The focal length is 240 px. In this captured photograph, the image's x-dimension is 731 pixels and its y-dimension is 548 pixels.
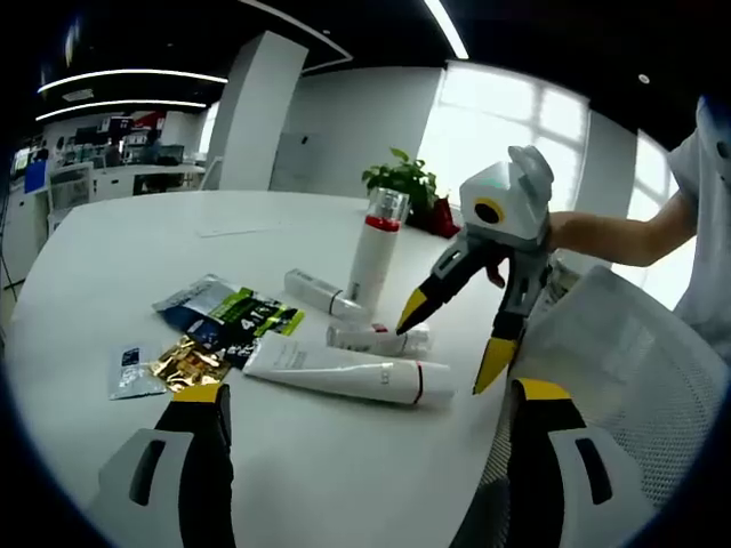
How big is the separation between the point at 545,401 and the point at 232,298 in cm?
31.4

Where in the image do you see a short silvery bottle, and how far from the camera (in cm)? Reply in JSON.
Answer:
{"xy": [377, 339], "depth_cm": 24.4}

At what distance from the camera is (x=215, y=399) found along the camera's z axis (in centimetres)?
7.2

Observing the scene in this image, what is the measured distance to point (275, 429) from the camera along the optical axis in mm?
141

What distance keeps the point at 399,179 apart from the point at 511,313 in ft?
3.138

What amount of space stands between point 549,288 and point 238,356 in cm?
238.3

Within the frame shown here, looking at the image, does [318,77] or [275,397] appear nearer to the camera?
[275,397]

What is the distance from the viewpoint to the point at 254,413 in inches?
5.77

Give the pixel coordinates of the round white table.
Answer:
(103, 263)

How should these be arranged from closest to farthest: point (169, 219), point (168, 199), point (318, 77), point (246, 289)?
1. point (246, 289)
2. point (169, 219)
3. point (168, 199)
4. point (318, 77)

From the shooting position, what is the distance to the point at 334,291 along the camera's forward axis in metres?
0.306

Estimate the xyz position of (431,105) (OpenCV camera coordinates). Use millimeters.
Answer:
(707, -1925, 2206)

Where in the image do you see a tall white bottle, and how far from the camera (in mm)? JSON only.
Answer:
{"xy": [374, 257], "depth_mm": 294}

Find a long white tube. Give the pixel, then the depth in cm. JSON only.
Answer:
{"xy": [348, 373], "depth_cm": 19.3}

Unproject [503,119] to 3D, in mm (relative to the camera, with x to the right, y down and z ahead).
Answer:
(1423, -1642, 1879)

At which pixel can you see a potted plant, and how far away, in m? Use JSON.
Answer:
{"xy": [400, 183], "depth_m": 1.008}

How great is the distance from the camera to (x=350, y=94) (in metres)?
2.607

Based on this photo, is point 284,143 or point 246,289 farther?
point 284,143

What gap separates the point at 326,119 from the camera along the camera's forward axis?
2.846 metres

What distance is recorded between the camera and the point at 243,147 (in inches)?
90.95

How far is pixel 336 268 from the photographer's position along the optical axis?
0.444 m

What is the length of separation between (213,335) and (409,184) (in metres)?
0.986

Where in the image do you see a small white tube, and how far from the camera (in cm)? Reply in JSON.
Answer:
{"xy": [326, 293], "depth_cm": 30.0}
